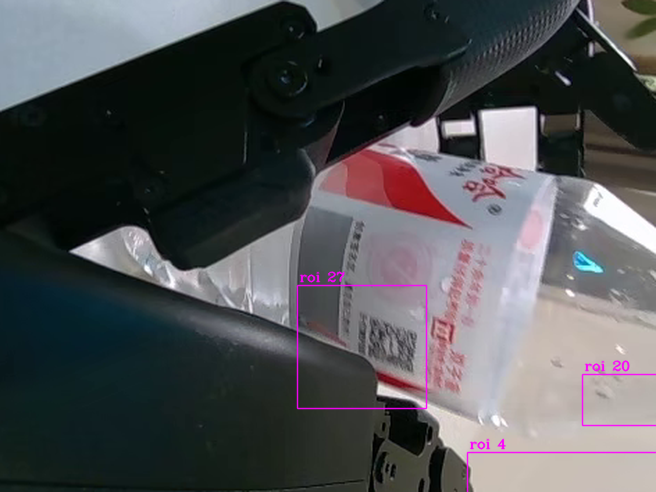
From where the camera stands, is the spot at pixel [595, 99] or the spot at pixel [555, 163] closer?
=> spot at pixel [595, 99]
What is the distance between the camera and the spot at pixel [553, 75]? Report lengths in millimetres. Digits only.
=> 256
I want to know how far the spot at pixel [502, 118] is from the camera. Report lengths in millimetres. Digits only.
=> 318
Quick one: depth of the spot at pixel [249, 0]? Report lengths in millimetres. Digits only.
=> 172
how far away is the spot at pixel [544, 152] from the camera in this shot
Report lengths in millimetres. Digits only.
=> 329
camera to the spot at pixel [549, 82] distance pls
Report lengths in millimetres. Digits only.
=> 263
